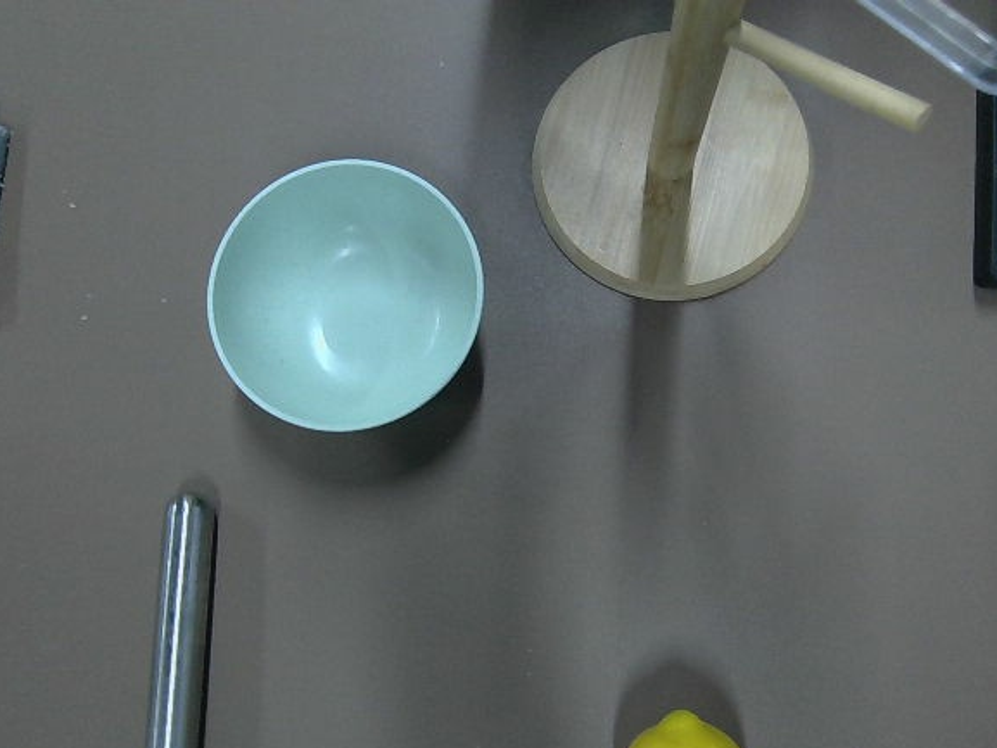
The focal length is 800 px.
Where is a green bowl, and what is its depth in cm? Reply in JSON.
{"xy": [348, 280], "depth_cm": 43.4}
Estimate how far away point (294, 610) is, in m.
0.418
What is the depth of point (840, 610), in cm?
39.9
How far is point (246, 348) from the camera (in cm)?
39.7
